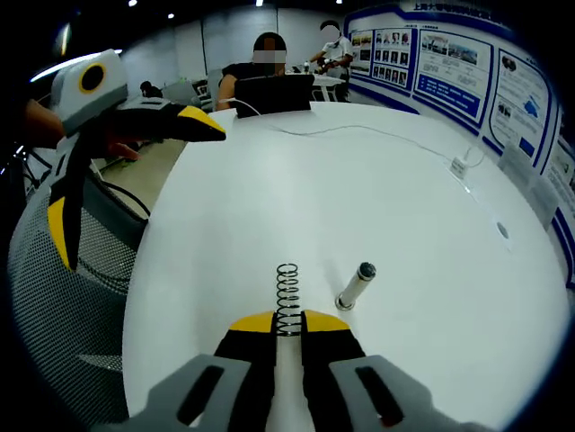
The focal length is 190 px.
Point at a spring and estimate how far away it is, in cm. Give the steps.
Location: (286, 285)
Edges: (276, 300), (298, 299)
Span in pixels = √((298 - 276)² + (300 - 299)²) = 22 px
Actual span ≈ 1.8 cm
Distance = focal length · actual span / span in pixels = 190 · 1.8 / 22 = 15.5 cm
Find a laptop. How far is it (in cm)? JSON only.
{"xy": [270, 94], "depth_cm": 44.1}
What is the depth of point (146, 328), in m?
0.117
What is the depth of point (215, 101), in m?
0.928
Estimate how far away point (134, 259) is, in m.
0.188
